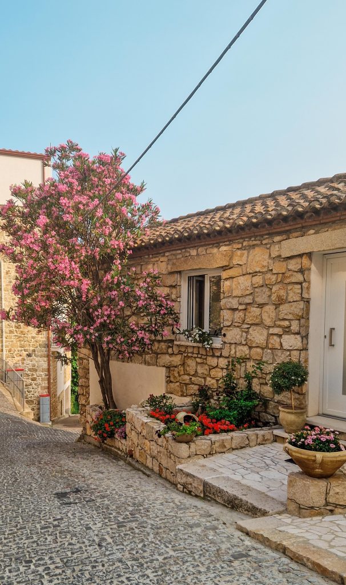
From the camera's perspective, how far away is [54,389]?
62.1 ft

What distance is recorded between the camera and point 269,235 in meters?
6.67

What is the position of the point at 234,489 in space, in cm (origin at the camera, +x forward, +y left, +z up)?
(459, -64, -204)

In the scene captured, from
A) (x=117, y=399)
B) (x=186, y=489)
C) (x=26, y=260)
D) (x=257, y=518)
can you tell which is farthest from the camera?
(x=117, y=399)

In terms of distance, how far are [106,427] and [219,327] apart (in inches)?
110

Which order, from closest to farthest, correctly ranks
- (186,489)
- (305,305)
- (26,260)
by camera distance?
1. (186,489)
2. (305,305)
3. (26,260)

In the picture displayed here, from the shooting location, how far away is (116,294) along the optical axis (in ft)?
27.3

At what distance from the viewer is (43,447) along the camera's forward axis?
8953 millimetres

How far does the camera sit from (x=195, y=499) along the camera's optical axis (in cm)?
495

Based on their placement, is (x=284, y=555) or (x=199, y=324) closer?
(x=284, y=555)

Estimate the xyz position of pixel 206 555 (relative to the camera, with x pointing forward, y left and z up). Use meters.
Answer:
(3.45, -0.27, -2.05)

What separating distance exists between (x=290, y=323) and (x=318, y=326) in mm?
376

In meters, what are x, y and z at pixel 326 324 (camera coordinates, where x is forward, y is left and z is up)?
(6.20, -2.16, -0.44)

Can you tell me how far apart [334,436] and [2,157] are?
16.7 meters

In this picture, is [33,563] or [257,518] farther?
[257,518]

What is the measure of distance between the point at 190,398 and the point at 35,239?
4.03 meters

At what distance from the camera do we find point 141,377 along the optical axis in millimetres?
9531

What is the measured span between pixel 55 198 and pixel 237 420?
17.0 ft

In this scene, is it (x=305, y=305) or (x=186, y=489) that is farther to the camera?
(x=305, y=305)

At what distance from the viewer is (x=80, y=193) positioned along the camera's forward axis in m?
8.43

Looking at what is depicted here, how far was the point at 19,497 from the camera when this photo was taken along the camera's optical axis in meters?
5.05

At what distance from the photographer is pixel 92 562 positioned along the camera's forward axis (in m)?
3.33

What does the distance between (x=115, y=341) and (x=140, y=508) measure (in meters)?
4.31
